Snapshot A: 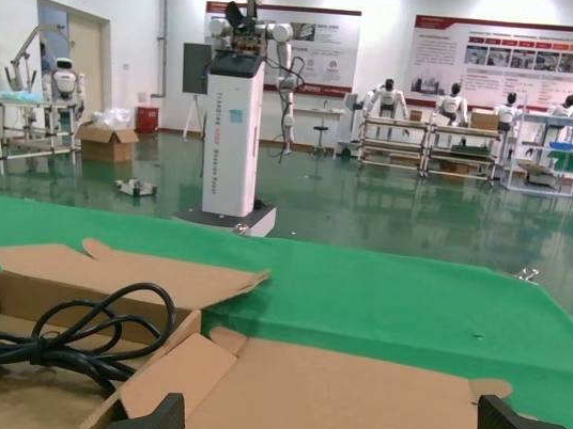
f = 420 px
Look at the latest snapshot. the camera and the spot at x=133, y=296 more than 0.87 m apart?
no

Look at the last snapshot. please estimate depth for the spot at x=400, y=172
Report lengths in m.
around 6.1 m

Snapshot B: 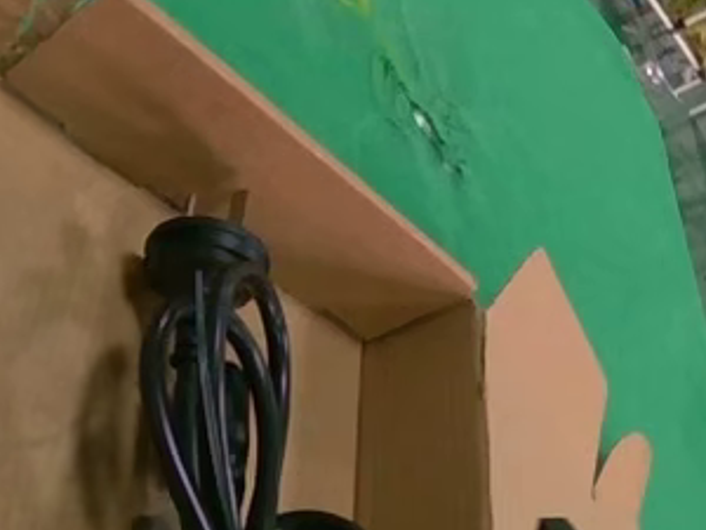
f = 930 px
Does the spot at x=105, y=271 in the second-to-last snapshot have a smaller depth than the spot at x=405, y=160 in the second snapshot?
no

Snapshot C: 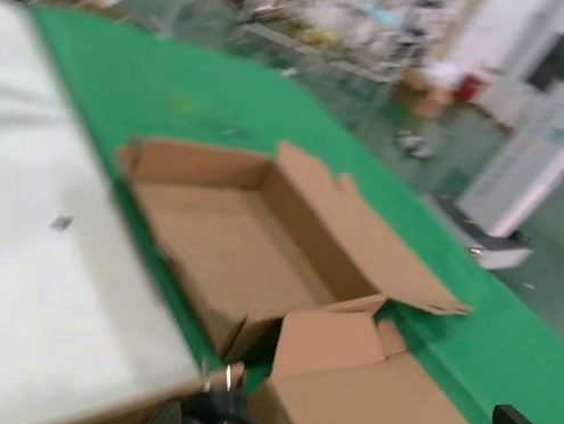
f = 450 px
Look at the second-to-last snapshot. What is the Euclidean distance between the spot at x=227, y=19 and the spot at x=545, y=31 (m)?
around 0.4 m

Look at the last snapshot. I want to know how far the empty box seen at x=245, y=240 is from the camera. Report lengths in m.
around 0.5 m

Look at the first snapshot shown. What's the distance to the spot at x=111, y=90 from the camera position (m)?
around 6.5 m

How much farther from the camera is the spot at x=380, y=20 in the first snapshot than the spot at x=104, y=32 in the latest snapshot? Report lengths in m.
5.4 m

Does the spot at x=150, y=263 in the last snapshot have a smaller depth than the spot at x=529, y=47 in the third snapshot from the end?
yes

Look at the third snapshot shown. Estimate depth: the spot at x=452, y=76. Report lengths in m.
around 5.6 m

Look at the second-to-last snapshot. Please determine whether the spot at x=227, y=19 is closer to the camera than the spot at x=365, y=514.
no

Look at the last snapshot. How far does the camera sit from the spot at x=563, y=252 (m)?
around 3.7 m

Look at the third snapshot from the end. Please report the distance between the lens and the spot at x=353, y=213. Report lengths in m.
around 4.0 m

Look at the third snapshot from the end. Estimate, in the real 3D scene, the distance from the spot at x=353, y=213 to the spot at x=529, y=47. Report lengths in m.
around 4.2 m

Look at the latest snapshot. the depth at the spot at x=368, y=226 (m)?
around 0.7 m

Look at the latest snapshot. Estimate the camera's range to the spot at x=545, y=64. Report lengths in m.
around 5.8 m

